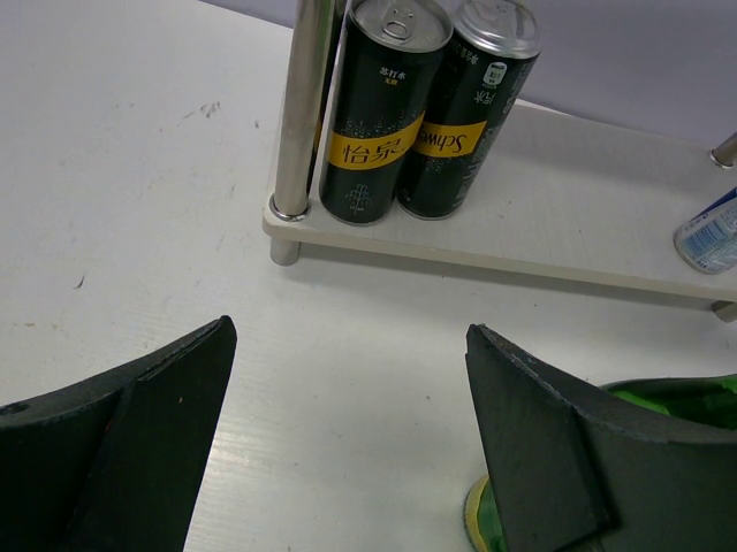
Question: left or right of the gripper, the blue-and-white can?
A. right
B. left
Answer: A

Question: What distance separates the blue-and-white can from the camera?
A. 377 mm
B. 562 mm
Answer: A

